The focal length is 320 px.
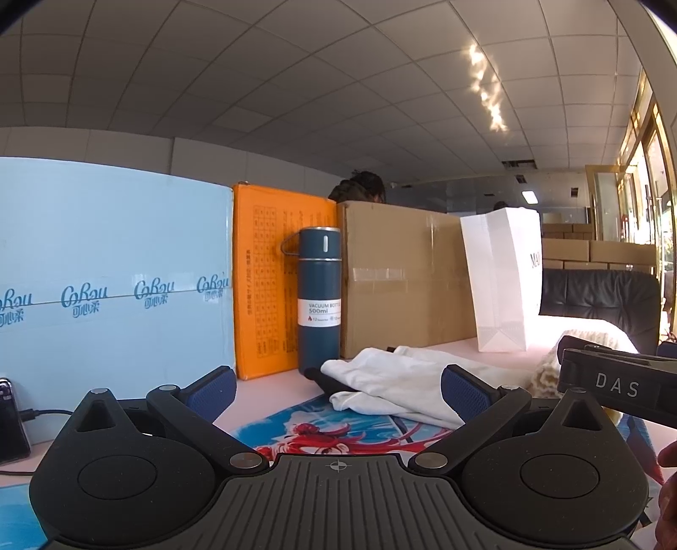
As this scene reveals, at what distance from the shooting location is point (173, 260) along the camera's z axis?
0.333 meters

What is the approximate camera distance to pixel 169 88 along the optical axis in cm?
223.4

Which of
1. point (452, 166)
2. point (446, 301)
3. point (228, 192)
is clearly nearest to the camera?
point (228, 192)

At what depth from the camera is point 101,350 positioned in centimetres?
25.2

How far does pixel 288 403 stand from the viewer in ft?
1.200

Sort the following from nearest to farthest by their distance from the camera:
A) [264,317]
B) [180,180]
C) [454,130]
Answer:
[180,180] → [264,317] → [454,130]

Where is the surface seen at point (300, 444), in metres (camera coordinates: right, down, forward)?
(-0.038, 0.143, 0.269)

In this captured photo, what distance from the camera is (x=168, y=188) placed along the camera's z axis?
322mm

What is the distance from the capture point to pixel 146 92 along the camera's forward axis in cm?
218.5

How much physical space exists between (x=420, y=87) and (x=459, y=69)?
1.578 feet

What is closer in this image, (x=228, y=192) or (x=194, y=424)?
(x=194, y=424)

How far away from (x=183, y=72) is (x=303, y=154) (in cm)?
254.8

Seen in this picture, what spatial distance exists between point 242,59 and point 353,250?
8.301 feet

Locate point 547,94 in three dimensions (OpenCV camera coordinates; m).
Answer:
(2.043, -1.937, 2.153)

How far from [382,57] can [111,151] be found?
319.0 centimetres

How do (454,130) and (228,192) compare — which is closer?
(228,192)

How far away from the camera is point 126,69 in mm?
1727

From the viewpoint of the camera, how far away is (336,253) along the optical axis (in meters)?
0.461

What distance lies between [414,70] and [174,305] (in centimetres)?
286.0

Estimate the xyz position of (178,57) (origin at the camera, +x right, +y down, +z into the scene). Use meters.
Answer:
(-1.323, -1.914, 1.798)

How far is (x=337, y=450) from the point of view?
26.0cm

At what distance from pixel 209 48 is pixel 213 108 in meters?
1.082
